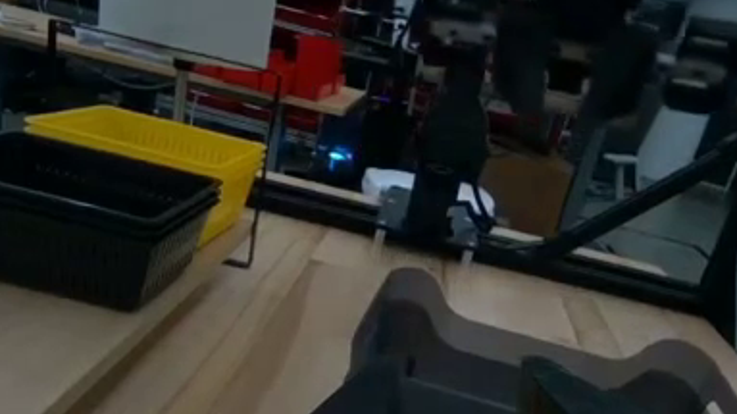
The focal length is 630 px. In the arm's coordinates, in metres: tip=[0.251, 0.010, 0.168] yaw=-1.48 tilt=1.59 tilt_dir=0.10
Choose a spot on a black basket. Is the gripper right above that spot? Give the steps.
Black basket: at (50, 216)
Spot straight below the gripper: below the image
Offset right in the image ≈ -0.202 m
Offset up in the image ≈ 0.235 m
Image right, in the arm's axes = (cos(yaw), sin(yaw)) = (cos(-1.48), sin(-1.48)) = (0.091, -0.996)
Image up, in the arm's axes = (-sin(yaw), cos(yaw)) = (0.996, 0.091)
Move = offset right × image right + offset up × image up = -0.202 × (0.091, -0.996) + 0.235 × (0.996, 0.091) = (0.216, 0.223) m
New position = tip + move = (0.251, 0.010) + (0.216, 0.223) = (0.467, 0.233) m
Distance to move = √(0.216² + 0.223²) = 0.310 m
Lined up (within 0.02 m)? 0.310 ≥ 0.02, so no
